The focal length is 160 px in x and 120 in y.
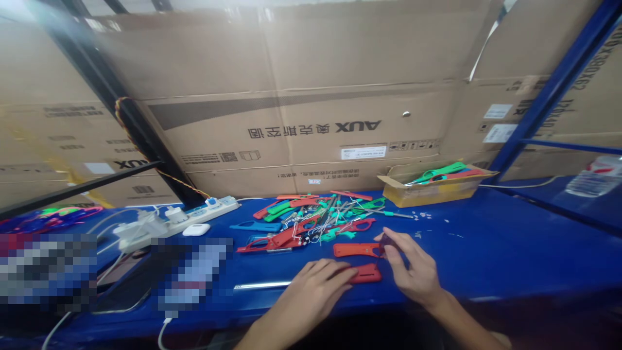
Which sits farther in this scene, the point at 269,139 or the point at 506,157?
the point at 506,157

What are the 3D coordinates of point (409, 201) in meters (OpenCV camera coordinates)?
(0.286, 0.110, 0.479)

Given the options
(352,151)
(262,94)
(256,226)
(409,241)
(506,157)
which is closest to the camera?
(409,241)

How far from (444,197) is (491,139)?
0.315 meters

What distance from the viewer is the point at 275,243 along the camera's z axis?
1.209ft

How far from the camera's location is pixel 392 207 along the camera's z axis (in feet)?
1.644

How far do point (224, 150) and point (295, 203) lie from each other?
310 mm

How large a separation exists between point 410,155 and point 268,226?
1.761 ft

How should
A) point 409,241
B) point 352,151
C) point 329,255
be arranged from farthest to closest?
point 352,151 → point 329,255 → point 409,241

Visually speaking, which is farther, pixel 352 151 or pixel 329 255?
pixel 352 151

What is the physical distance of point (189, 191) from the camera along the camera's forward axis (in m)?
0.558

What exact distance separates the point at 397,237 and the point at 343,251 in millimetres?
171

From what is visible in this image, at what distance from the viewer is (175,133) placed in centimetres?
44.6

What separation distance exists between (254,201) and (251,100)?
1.398 ft

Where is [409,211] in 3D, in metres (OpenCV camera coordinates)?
(0.286, 0.148, 0.479)

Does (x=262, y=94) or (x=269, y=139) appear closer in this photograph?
(x=262, y=94)

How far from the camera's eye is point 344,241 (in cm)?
38.1

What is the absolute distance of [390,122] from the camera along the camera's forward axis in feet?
1.473

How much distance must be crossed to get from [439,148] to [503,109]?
0.205 metres

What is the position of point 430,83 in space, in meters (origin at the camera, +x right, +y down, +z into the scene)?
(0.291, -0.310, 0.400)

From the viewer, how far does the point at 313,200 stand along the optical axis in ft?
1.736

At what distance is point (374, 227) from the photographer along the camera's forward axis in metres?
0.416

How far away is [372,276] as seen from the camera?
287mm
